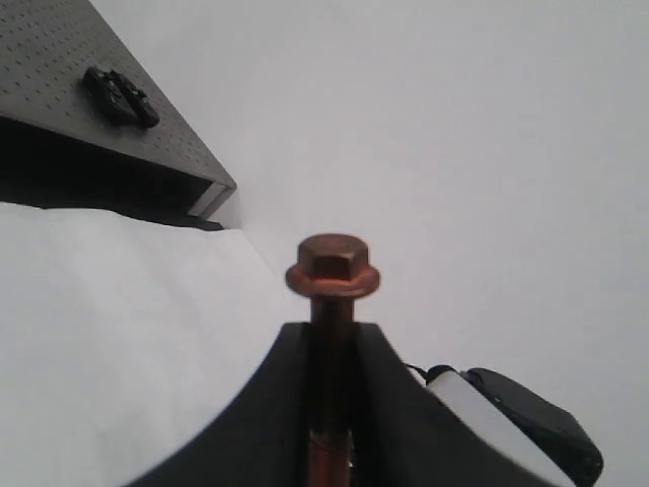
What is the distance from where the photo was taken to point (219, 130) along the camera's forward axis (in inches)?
35.40

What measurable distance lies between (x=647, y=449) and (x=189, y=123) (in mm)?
848

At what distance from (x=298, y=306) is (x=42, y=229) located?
432 mm

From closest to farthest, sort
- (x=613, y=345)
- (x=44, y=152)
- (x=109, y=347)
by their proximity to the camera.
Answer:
(x=109, y=347) < (x=44, y=152) < (x=613, y=345)

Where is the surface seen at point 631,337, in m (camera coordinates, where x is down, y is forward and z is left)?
(0.142, 0.624, -0.378)

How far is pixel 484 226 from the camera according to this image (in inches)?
27.75

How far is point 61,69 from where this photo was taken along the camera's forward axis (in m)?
0.646

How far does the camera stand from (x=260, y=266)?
821mm

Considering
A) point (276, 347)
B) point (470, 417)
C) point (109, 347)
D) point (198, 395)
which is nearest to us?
point (276, 347)

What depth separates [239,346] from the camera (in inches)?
23.24

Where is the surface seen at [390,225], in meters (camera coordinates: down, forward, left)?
(0.005, 0.760, -0.100)

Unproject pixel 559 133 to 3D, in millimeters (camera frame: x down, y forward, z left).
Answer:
(-119, 674, -312)

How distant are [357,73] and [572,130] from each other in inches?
12.78

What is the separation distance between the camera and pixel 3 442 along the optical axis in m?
0.302

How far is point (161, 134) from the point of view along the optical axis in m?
0.764

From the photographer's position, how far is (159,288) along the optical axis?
1.817 feet

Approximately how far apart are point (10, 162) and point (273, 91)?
17.55 inches

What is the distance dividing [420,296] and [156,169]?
1.356ft

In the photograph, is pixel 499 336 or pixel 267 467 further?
pixel 499 336

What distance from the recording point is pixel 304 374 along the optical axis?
9.5cm

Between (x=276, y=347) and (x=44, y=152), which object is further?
(x=44, y=152)

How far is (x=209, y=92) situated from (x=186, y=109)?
0.189 feet
